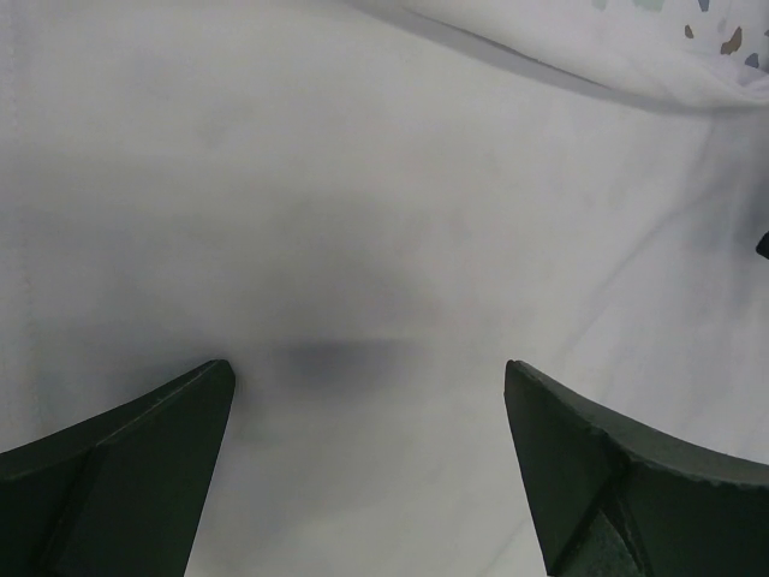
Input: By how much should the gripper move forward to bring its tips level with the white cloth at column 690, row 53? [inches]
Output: Approx. 6.1 inches.
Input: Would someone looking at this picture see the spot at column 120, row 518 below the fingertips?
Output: Yes.
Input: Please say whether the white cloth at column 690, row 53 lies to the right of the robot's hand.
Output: Yes.
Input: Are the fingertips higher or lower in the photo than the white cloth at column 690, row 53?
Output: Lower.
